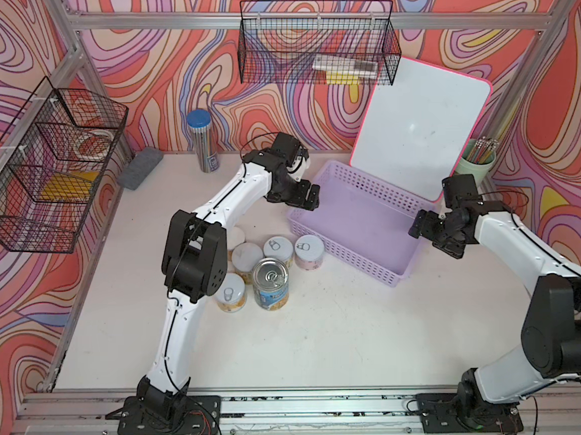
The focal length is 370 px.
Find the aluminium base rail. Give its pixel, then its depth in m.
(255, 433), 0.734 m
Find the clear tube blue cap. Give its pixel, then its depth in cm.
(199, 123), 103.0 cm
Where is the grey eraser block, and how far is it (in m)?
(138, 171), 1.150 m
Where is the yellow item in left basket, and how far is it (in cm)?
(68, 185), 72.6 cm
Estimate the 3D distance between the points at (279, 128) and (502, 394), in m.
0.883
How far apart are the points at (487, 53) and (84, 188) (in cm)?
104.9
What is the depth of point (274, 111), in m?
1.148
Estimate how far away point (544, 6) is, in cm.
89.8
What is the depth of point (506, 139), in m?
1.131
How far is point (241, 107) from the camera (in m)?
1.131
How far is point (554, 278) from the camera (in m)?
0.468
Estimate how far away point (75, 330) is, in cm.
87.9
